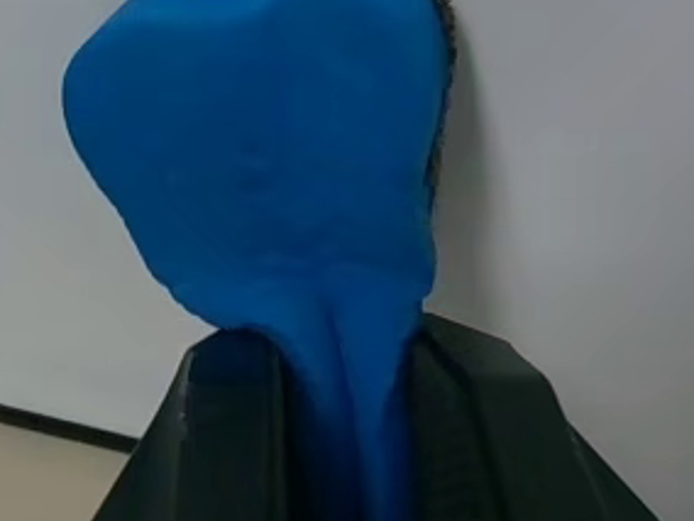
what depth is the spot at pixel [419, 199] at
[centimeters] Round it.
Its depth is about 9 cm.
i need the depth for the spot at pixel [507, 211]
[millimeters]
That's 105 mm.
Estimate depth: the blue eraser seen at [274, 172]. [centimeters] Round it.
9 cm, roughly.
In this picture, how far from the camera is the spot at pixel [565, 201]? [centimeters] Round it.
About 10 cm.
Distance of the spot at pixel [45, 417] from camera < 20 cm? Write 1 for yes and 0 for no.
1
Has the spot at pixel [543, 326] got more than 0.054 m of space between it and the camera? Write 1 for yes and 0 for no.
1
